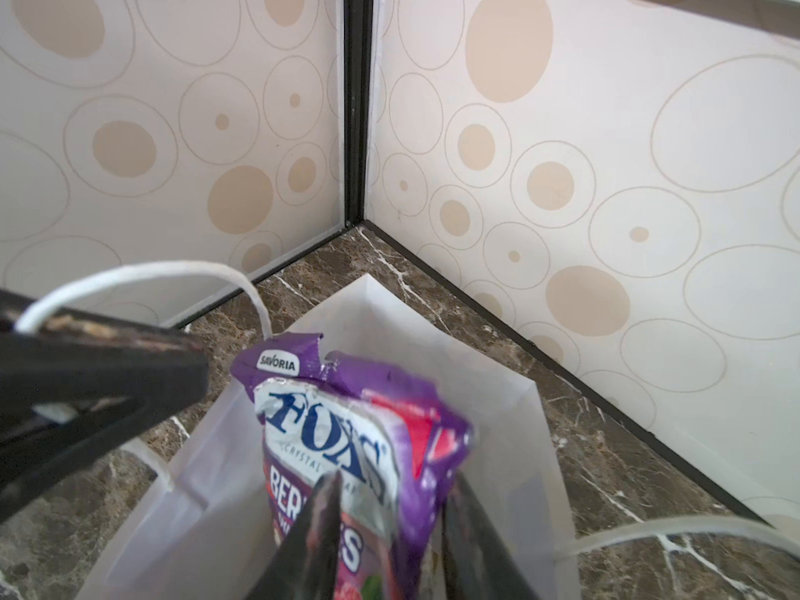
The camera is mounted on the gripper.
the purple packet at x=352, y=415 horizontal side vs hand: Left.
